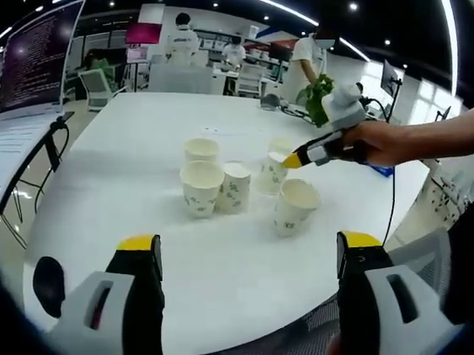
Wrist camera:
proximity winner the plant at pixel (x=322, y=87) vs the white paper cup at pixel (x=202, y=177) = white paper cup
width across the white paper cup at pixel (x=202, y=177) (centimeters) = 5.6
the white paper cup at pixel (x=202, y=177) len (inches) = 3.9
